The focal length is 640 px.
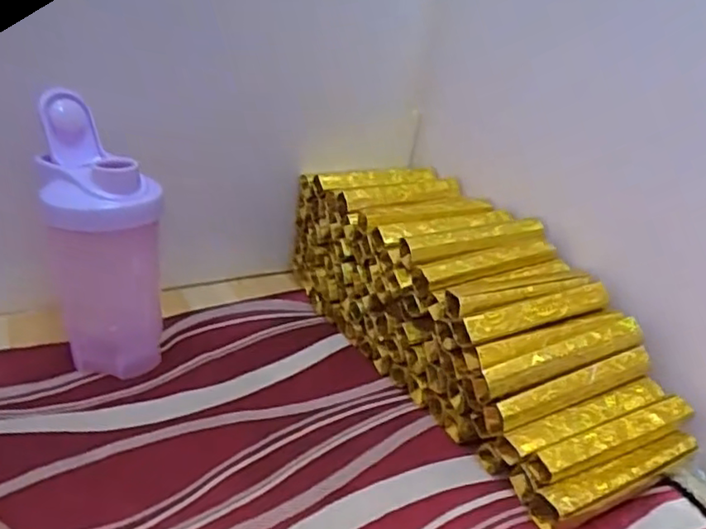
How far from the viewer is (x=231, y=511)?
395mm

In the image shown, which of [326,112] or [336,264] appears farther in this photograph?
[326,112]

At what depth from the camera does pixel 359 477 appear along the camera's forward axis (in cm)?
42.7

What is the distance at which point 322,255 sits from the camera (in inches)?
24.74

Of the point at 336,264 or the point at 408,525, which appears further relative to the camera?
the point at 336,264

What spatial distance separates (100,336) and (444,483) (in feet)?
1.037

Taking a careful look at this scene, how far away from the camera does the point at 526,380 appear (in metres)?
0.428

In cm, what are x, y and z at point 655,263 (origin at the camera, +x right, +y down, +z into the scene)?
(31.0, -0.1, 65.4)

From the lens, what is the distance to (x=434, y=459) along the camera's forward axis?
44.9 centimetres

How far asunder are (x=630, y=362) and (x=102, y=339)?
425 mm

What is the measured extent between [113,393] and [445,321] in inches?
10.18

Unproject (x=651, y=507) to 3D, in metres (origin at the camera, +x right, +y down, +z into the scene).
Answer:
(0.192, 0.157, 0.411)

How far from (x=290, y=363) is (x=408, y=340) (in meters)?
0.106

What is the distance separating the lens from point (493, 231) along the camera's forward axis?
0.543m

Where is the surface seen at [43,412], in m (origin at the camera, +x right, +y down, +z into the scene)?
(-0.225, 0.108, 0.464)

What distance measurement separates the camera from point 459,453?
45.6cm

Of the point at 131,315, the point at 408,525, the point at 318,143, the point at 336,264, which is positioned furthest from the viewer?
the point at 318,143

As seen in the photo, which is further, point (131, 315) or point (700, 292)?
point (700, 292)

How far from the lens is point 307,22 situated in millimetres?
550

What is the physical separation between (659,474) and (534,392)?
0.096 metres

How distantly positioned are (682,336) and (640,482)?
0.359 m

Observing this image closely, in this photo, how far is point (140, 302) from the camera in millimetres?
504

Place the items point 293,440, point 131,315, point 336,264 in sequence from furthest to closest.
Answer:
point 336,264 → point 131,315 → point 293,440
